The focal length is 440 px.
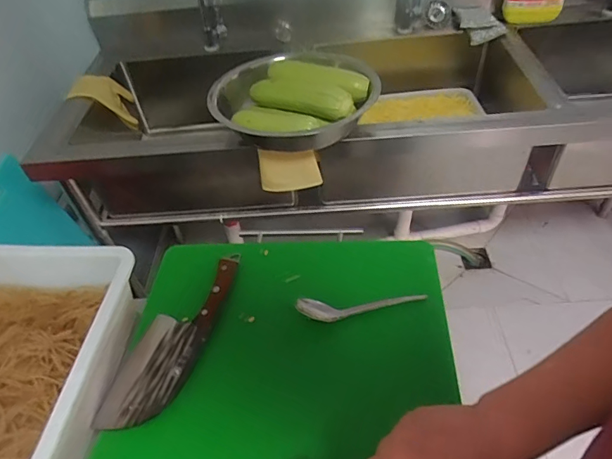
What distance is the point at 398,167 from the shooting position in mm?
1017

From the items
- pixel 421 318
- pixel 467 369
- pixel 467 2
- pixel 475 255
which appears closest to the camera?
pixel 421 318

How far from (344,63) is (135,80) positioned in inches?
28.80

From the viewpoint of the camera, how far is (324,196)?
1.143 metres

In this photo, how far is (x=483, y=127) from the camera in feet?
2.994

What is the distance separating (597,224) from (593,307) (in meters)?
0.404

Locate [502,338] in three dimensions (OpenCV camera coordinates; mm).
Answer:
(662, 368, 1490)

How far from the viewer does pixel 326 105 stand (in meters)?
0.830

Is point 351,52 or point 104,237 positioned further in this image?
point 351,52

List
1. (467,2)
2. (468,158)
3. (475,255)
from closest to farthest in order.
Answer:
(468,158) < (467,2) < (475,255)

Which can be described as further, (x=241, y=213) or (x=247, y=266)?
(x=241, y=213)

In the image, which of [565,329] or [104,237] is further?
[565,329]

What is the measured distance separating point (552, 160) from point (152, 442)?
0.962m

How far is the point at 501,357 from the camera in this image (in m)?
1.429

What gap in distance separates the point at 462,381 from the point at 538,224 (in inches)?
31.51

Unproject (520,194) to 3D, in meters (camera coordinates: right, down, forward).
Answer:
(0.547, -0.088, 1.129)

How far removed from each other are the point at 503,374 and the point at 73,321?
50.57 inches

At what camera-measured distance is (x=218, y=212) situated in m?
1.165

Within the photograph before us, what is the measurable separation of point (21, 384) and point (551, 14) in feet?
4.764

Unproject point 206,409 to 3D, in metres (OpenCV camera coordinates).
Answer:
(-0.116, 0.210, 0.518)

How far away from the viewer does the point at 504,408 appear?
1.093 ft

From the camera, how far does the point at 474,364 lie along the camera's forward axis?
1.425 metres

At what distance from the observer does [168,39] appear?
138.1 cm
